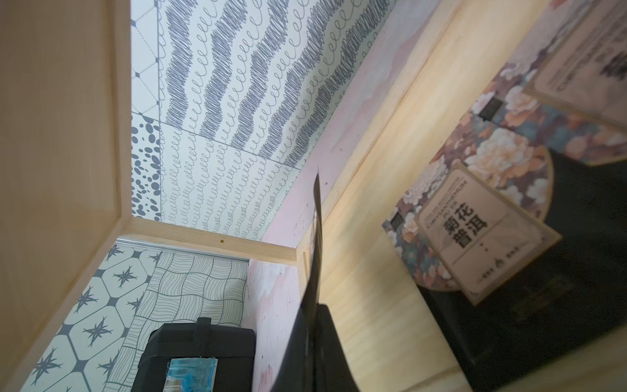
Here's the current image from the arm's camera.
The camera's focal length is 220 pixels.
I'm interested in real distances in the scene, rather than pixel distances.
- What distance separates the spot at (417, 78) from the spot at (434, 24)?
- about 1.4 inches
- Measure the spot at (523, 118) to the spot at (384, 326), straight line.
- about 4.8 inches
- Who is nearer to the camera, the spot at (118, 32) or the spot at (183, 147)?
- the spot at (118, 32)
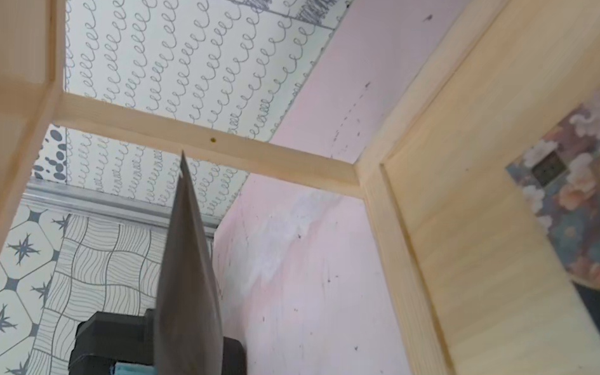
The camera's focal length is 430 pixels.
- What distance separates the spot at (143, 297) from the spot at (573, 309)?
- about 23.4 inches
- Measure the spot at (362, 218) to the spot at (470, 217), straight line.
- about 4.6 inches
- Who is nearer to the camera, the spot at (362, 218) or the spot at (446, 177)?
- the spot at (446, 177)
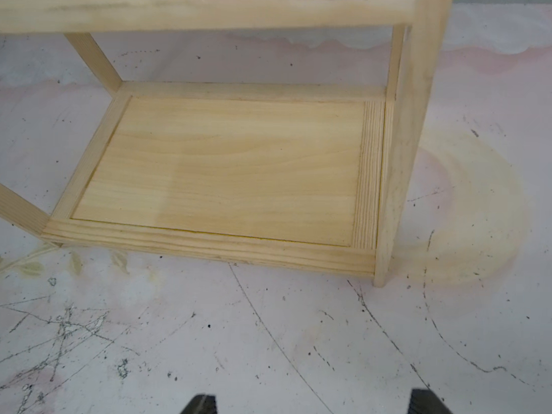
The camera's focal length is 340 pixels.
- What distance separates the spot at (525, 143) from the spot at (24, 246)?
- about 19.0 inches
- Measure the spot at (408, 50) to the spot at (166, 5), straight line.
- about 2.7 inches
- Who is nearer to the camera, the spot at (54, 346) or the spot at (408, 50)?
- the spot at (408, 50)
